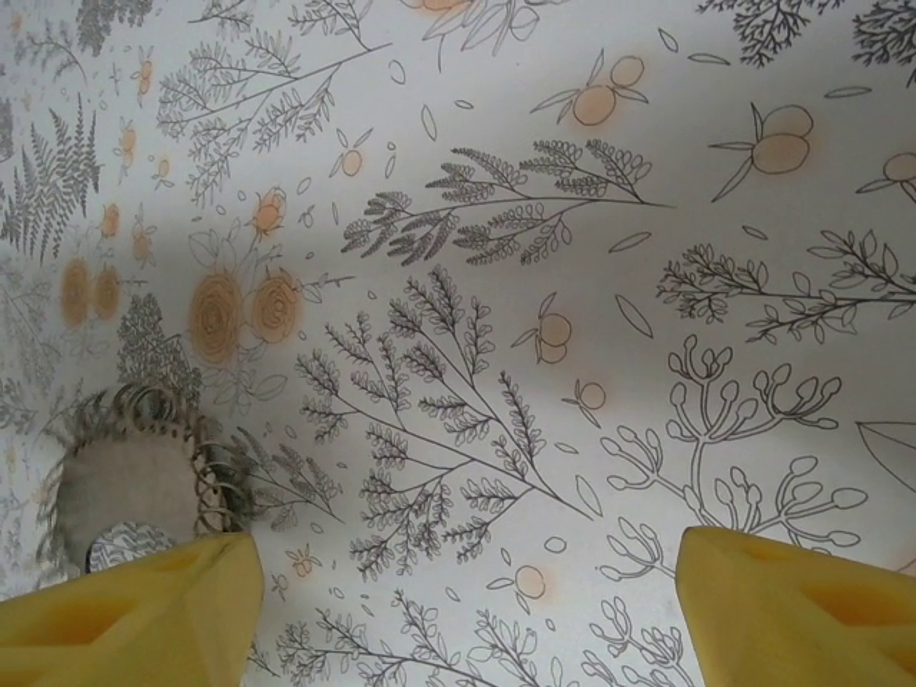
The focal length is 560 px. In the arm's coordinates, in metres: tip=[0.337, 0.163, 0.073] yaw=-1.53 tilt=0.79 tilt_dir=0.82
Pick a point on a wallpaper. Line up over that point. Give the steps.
Wallpaper: pixel (536, 285)
Spot straight below the gripper: (603, 497)
Error right in the image ≈ -0.017 m
Error up in the image ≈ 0.057 m
Image right, in the arm's axes = (cos(yaw), sin(yaw)) = (cos(-1.53), sin(-1.53)) = (0.041, -0.999)
Image up, in the arm's axes = (-sin(yaw), cos(yaw)) = (0.999, 0.041)
Move = error right × image right + error up × image up = -0.017 × (0.041, -0.999) + 0.057 × (0.999, 0.041) = (0.056, 0.019) m
New position = tip + move = (0.337, 0.163) + (0.056, 0.019) = (0.393, 0.182) m
Distance to move = √(0.056² + 0.019²) = 0.059 m
Already lined up (within 0.02 m)? 0.059 ≥ 0.02, so no
